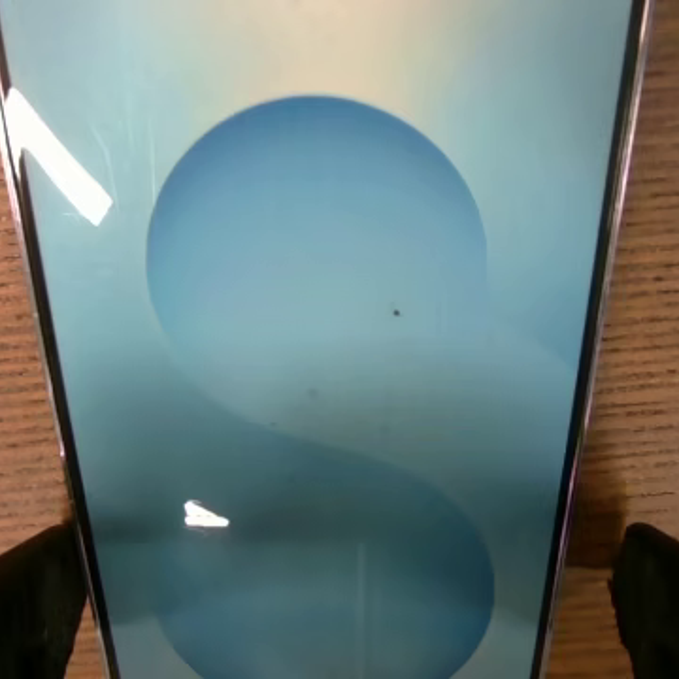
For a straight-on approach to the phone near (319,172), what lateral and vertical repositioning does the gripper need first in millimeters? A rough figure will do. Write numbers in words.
Left three millimetres; up fifty-eight millimetres.
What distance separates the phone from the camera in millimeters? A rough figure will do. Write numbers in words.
Seventy-four millimetres.
